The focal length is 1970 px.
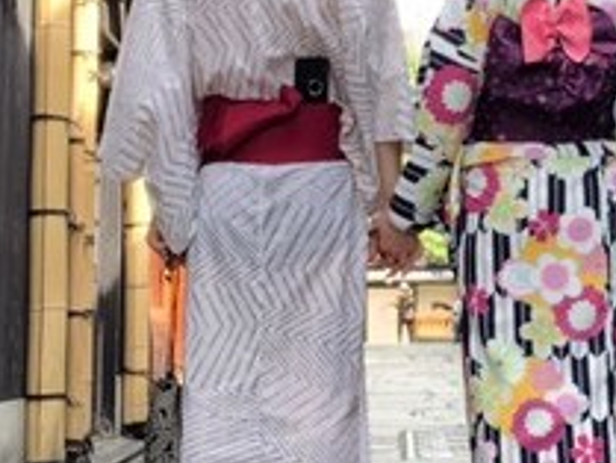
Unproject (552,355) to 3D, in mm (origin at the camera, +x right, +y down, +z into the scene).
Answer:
(635, 322, 5096)

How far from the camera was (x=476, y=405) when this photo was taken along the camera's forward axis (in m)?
5.20

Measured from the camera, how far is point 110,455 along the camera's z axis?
13167 mm

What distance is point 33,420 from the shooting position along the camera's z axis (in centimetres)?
1059

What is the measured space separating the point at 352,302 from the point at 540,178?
0.59 m

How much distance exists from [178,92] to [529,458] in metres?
1.30

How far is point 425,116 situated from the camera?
5091 millimetres

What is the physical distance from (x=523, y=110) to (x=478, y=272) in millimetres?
442

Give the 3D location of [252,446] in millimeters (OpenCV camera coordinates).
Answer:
(-139, 544, 5045)

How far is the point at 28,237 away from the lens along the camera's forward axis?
36.0 ft

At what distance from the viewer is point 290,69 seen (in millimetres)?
5041

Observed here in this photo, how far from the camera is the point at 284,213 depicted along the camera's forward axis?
5.04 metres

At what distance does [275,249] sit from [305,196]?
0.15 meters

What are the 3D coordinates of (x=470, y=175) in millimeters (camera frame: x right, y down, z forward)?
(427, -147, 5184)

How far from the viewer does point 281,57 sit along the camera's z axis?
5.02m

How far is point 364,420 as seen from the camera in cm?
523
